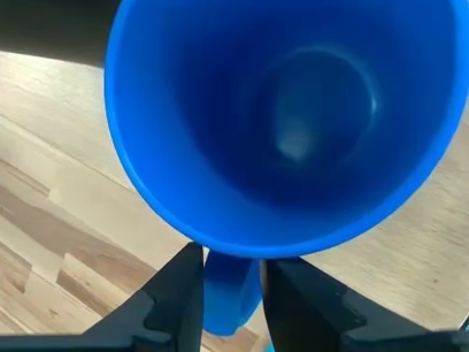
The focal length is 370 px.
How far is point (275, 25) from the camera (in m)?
0.12
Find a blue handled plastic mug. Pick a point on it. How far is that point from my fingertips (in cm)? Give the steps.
Where the fingertips would meet: pixel (235, 256), depth ≈ 10.9 cm
Blue handled plastic mug: pixel (286, 89), depth ≈ 13.7 cm
Ahead = object depth - fingertip depth = 13.7 - 10.9 = 2.8 cm
Right of the fingertips ≈ 2.2 cm
Down from the fingertips ≈ -5.7 cm
Distance = √(ahead² + right² + down²) = √(2.8² + 2.2² + (-5.7)²) = 6.7 cm
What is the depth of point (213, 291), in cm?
9.8
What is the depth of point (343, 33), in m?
0.12
